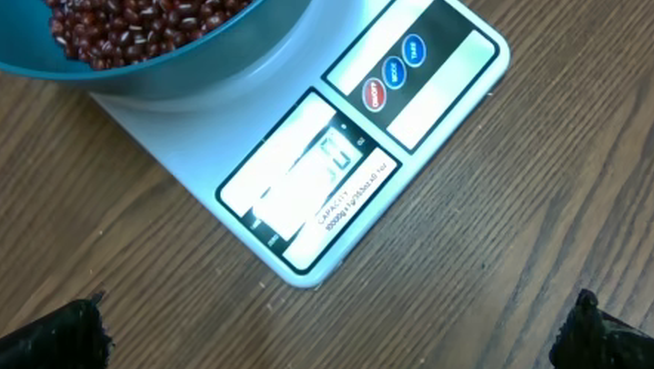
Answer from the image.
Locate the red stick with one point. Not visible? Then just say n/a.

n/a

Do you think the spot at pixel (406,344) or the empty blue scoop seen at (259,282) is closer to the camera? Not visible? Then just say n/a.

n/a

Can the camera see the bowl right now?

yep

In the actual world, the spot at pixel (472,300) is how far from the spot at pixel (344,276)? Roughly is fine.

6 cm

